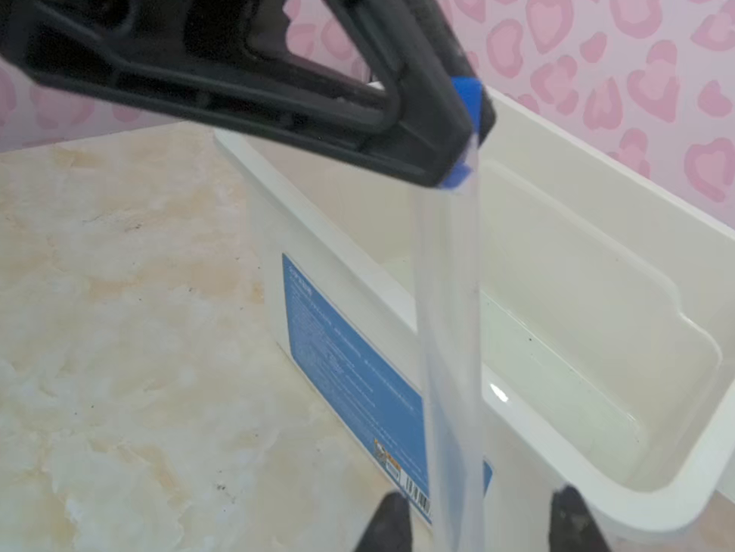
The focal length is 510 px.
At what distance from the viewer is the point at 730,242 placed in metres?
0.29

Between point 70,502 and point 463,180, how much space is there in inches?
13.30

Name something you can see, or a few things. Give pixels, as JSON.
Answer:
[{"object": "clear test tube", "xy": [452, 386]}]

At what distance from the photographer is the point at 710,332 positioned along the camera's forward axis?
1.056ft

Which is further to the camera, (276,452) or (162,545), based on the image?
(276,452)

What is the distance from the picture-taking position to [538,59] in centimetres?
61.7

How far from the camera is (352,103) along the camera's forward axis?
100 millimetres

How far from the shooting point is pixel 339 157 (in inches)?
3.92

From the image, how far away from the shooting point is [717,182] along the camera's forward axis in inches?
18.97

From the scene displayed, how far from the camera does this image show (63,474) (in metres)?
0.36

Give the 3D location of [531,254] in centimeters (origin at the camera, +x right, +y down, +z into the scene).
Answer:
(14.7, -1.7, 43.0)

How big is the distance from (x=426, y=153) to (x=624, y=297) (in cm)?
33.9

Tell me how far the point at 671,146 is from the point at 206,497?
53.3 centimetres

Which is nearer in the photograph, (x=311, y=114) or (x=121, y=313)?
(x=311, y=114)

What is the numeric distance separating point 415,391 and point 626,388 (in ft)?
0.75

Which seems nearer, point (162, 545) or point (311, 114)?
point (311, 114)

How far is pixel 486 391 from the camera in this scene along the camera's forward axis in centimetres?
20.0

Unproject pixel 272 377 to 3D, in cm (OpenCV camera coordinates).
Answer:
(-6.5, 7.0, 41.6)
